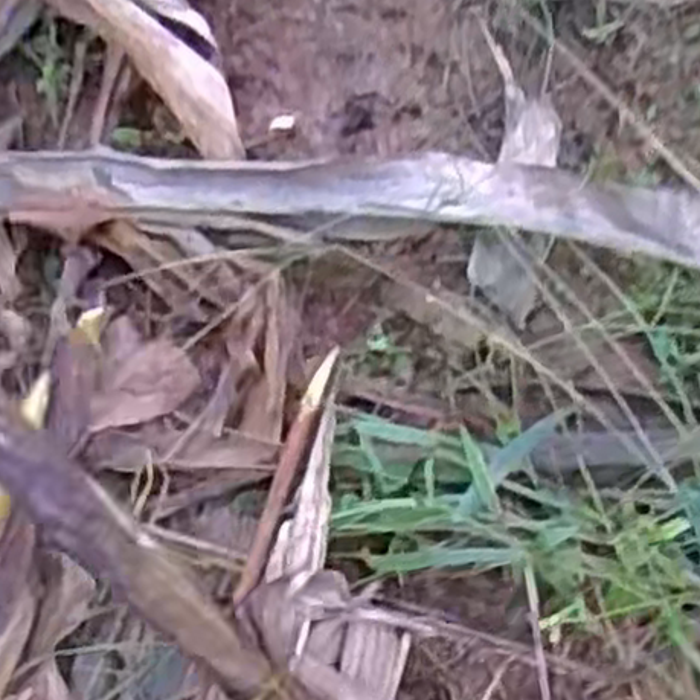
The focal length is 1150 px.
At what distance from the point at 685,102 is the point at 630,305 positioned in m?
0.172

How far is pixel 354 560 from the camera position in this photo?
2.247 feet

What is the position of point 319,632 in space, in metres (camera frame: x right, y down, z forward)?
(-0.018, 0.168, 0.666)

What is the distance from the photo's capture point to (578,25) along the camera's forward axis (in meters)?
0.863

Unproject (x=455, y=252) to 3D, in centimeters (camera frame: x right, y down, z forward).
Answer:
(7.7, -7.0, 85.4)

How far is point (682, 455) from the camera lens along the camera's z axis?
2.252ft

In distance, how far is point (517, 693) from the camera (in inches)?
27.70

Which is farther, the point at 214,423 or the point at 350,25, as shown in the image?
the point at 350,25

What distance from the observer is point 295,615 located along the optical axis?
25.92 inches

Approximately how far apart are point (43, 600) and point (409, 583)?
23.1 centimetres

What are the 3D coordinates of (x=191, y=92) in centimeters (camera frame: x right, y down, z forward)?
(-11.5, -18.4, 85.1)

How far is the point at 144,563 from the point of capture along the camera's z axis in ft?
1.938

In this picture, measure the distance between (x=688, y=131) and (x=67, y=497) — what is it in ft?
1.629

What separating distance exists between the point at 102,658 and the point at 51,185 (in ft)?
1.154

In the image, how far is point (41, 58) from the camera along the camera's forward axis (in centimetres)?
92.8

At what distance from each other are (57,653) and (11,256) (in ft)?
1.028

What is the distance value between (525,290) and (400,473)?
0.498ft

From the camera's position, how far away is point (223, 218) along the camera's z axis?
0.810 meters

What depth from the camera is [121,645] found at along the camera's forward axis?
0.728m
